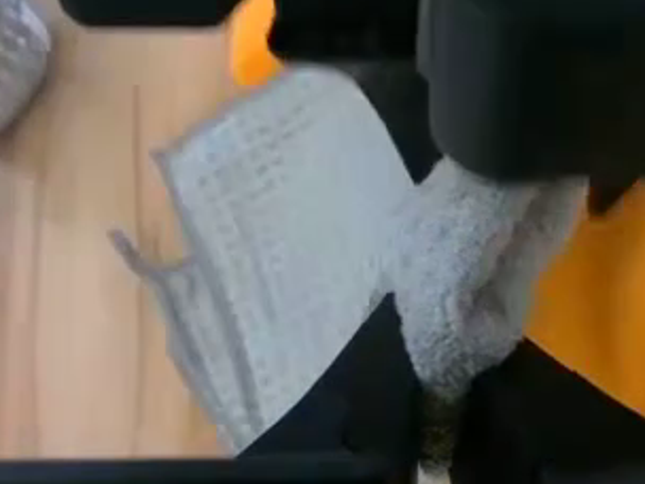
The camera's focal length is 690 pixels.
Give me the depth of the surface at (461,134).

0.058 m

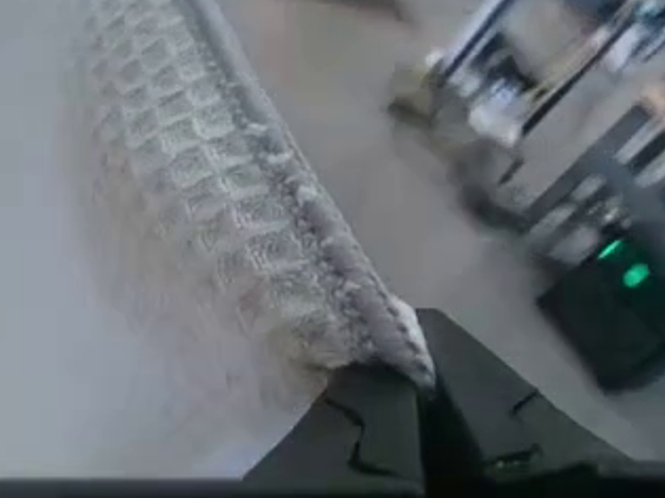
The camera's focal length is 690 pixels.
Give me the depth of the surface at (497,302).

2.576 m

